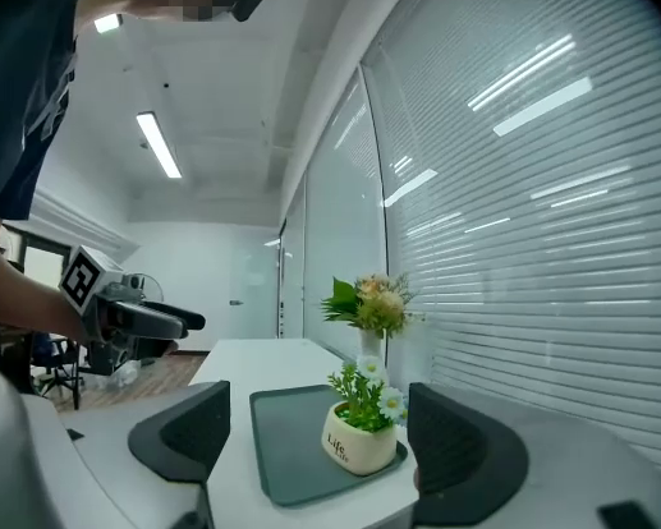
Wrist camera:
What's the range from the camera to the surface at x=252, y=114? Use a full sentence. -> Measured from the camera, the surface at x=252, y=114 is 2.18 meters away.
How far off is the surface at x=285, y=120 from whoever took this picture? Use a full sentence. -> From the lens, the surface at x=285, y=120 is about 2.38 meters away.
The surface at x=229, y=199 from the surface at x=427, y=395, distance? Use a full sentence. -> Between the surface at x=229, y=199 and the surface at x=427, y=395, the distance is 3.98 meters.
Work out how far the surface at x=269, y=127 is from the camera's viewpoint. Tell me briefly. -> The depth of the surface at x=269, y=127 is 2.42 meters.
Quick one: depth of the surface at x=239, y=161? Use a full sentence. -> The estimated depth of the surface at x=239, y=161 from the camera is 3.00 meters.
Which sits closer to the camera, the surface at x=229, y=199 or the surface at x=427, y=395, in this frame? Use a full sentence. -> Of the surface at x=229, y=199 and the surface at x=427, y=395, the lower depth value goes to the surface at x=427, y=395.
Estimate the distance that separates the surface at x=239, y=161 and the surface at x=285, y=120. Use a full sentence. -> The estimated distance from the surface at x=285, y=120 to the surface at x=239, y=161 is 1.15 meters.
